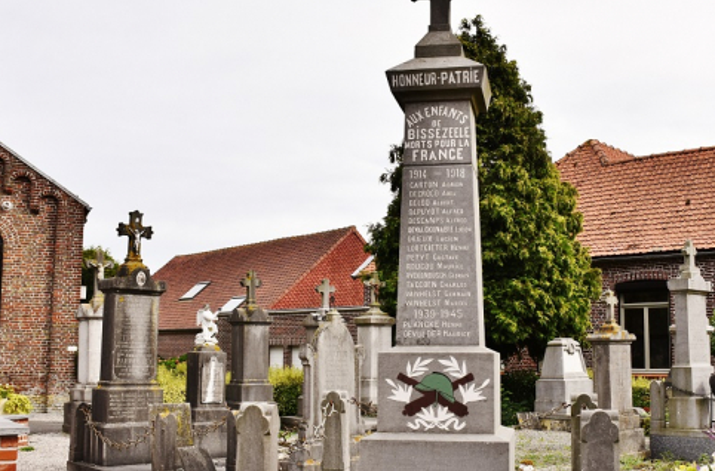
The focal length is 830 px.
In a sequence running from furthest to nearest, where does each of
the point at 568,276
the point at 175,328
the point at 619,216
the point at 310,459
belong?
the point at 175,328
the point at 619,216
the point at 568,276
the point at 310,459

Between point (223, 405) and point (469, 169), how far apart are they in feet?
27.9

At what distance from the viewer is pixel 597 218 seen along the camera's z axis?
909 inches

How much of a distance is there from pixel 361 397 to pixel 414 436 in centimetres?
1005

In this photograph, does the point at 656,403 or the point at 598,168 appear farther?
the point at 598,168

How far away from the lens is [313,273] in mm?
30904

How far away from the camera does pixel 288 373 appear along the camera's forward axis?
2027cm

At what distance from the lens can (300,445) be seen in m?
9.72

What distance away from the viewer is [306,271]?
31.0 metres

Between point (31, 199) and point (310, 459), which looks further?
point (31, 199)

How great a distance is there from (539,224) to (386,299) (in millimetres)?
4033

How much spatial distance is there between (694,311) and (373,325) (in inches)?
255

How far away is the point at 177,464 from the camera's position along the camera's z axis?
939cm

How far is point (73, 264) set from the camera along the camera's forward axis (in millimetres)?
20098

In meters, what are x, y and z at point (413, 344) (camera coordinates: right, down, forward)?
(0.42, 0.82, 6.26)

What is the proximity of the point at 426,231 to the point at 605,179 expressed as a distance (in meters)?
19.3

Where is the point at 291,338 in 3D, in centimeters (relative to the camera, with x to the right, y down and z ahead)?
(-224, 352, 2866)

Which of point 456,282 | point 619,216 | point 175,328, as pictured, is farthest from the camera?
point 175,328

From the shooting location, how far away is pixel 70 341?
65.2ft

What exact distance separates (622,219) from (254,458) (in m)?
19.1

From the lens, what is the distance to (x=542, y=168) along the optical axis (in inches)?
786

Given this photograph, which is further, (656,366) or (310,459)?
(656,366)

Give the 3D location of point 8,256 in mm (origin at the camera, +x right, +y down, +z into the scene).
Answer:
(-7990, 491, 19536)
